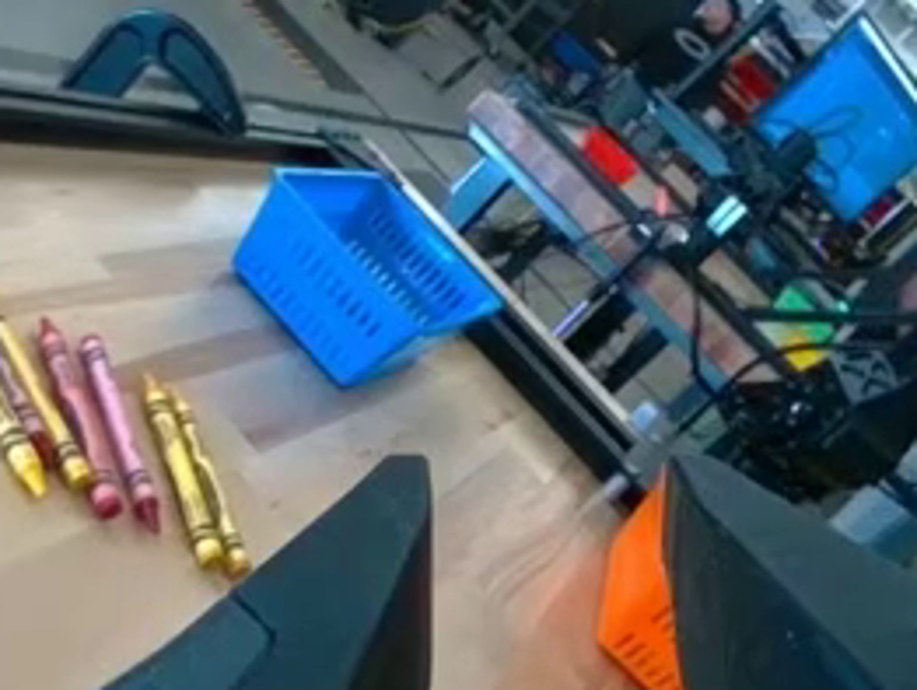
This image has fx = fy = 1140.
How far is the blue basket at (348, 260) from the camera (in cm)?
55.2
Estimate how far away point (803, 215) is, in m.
2.525
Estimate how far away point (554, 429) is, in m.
0.772
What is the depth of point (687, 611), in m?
0.096
